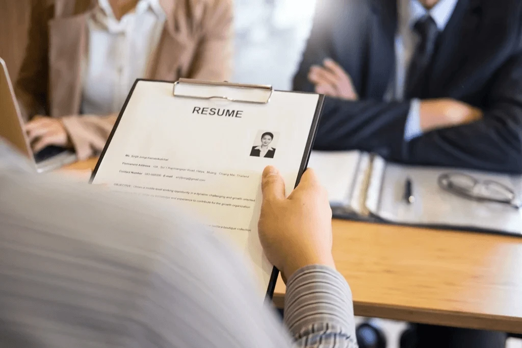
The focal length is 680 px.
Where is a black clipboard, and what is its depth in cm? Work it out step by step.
Position in the image: (241, 87)
Endpoints: (130, 91), (306, 168)
Size in the image = sqrt((306 - 130)**2 + (168 - 91)**2) = 192 px
Physical size ~ 23.3 cm
Depth = focal length * physical size / size in the image = 680 * 23.3 / 192 = 82.5 cm
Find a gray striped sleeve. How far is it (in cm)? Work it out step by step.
Position in the image: (320, 308)
Endpoints: (304, 267), (333, 347)
Size in the image = sqrt((333 - 304)**2 + (347 - 267)**2) = 85 px
Physical size ~ 8.4 cm
Depth = focal length * physical size / size in the image = 680 * 8.4 / 85 = 67.2 cm
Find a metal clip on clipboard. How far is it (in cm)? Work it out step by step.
Position in the image: (221, 89)
Endpoints: (173, 88), (271, 95)
Size in the image = sqrt((271 - 173)**2 + (95 - 88)**2) = 98 px
Physical size ~ 12.8 cm
Depth = focal length * physical size / size in the image = 680 * 12.8 / 98 = 88.8 cm
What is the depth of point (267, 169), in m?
0.801
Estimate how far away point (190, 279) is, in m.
0.489
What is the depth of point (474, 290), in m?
0.870
